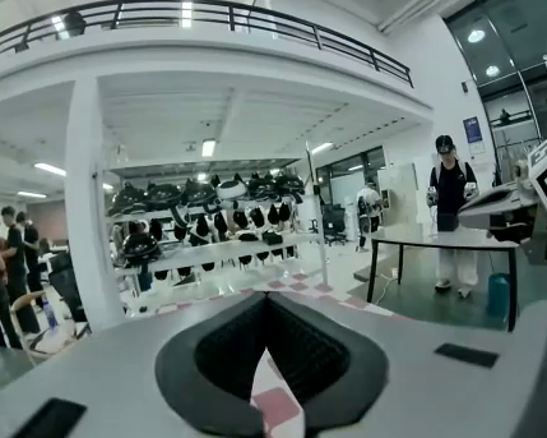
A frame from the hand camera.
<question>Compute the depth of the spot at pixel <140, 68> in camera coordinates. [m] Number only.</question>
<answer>1.114</answer>
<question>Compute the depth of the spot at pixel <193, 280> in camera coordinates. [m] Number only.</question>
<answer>2.040</answer>
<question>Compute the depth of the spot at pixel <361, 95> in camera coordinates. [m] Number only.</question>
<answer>2.089</answer>
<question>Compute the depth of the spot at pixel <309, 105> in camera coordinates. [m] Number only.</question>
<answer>2.774</answer>
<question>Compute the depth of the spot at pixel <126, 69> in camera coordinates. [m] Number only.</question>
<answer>1.066</answer>
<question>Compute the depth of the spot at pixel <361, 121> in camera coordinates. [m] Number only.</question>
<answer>3.612</answer>
